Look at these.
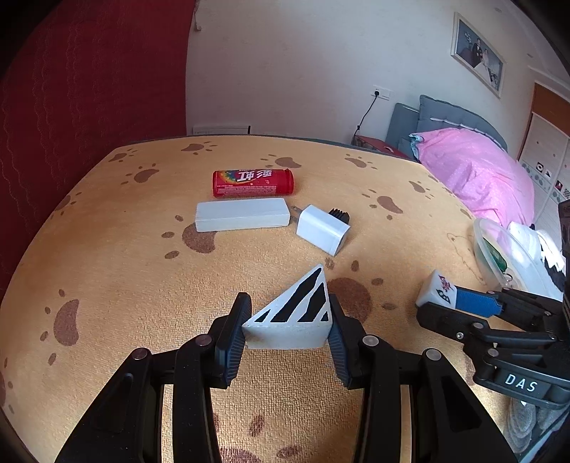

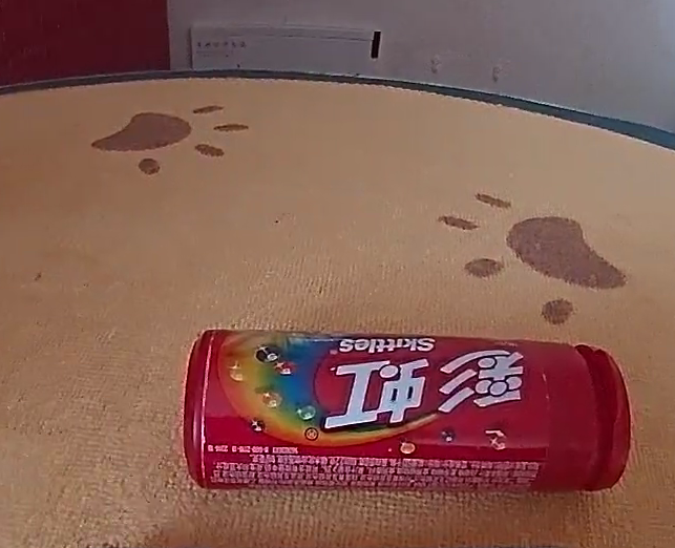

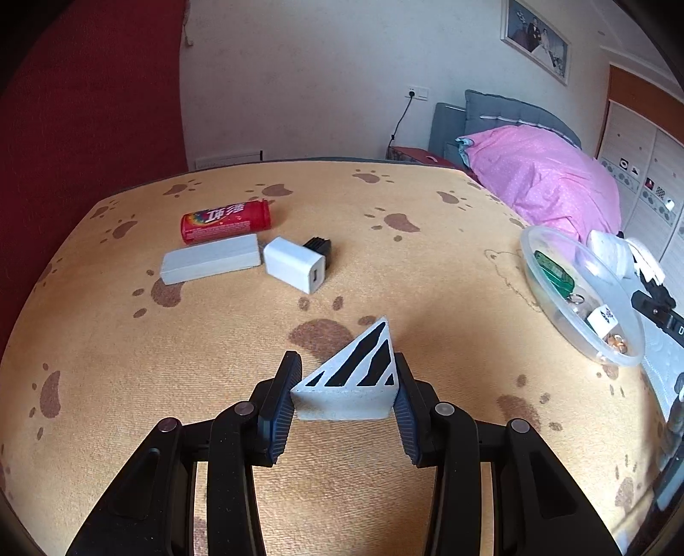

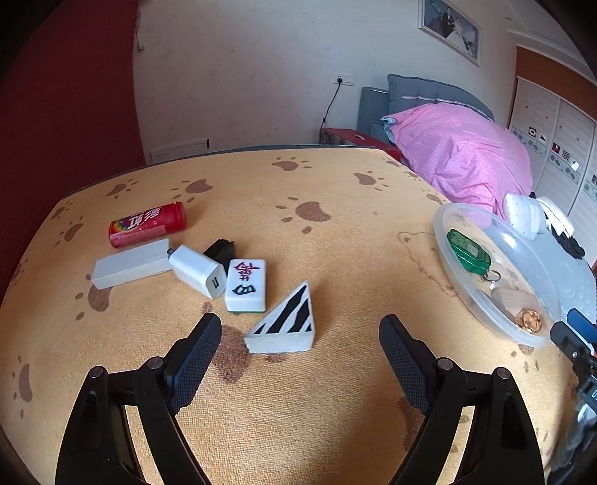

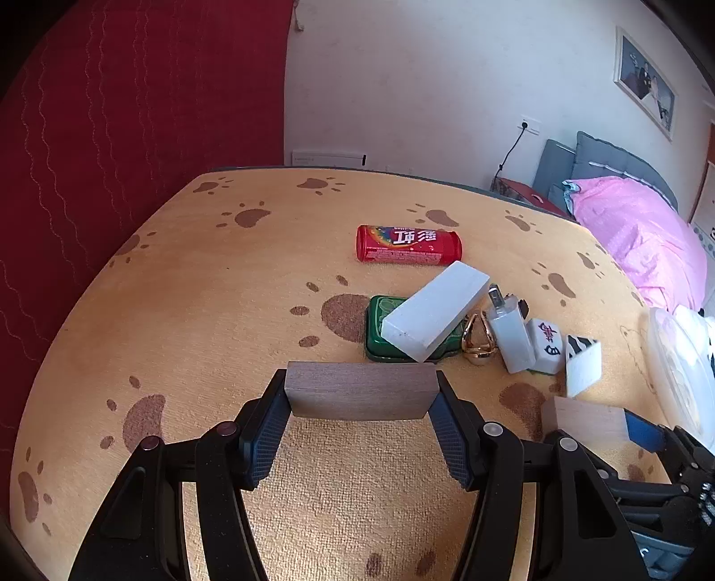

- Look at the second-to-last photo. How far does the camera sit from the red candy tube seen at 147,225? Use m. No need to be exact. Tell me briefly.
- 0.20 meters.
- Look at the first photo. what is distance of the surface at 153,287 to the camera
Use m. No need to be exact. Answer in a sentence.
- It's about 0.15 meters away.
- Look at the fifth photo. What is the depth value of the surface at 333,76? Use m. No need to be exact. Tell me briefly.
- 1.03 meters from the camera.
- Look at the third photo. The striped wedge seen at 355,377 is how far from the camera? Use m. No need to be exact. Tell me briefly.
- 0.10 meters, roughly.
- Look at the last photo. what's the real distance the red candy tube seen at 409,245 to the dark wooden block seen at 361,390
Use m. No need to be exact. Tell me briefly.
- About 0.15 meters, straight-line.
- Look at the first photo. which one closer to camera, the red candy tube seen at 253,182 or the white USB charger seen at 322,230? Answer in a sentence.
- The white USB charger is closest.
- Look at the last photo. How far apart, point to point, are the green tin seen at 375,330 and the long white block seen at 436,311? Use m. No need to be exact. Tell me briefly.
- Best guess: 0.04 meters.
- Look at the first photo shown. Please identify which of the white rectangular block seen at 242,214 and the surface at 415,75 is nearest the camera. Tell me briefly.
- Closer: the white rectangular block seen at 242,214
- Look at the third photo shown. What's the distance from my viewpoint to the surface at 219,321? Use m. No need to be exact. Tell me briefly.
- Looks like 0.17 meters.
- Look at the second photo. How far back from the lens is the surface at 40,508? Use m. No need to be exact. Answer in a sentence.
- It's about 0.12 meters away.
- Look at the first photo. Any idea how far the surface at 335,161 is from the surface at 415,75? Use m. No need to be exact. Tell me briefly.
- Looks like 1.74 meters.
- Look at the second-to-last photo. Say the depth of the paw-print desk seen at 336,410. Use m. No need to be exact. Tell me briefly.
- About 0.12 meters.
